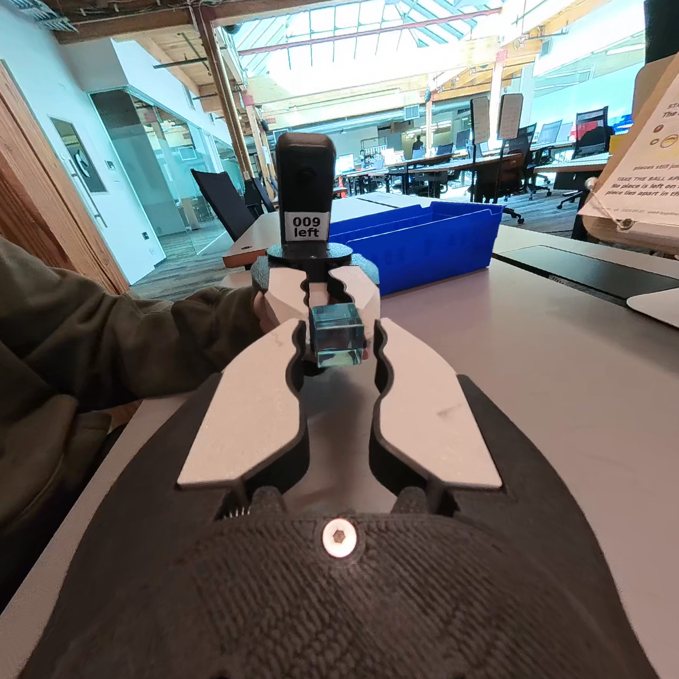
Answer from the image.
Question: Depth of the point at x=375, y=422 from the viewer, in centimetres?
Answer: 7.6 centimetres

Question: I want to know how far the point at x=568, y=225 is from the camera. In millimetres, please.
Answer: 3070 millimetres

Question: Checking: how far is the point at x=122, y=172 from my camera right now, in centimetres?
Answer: 436.5 centimetres

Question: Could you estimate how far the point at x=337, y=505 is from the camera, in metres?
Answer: 0.192 metres

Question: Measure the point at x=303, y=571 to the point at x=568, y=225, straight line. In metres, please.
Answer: 4.106 metres

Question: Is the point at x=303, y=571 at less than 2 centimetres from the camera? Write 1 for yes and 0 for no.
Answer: 0

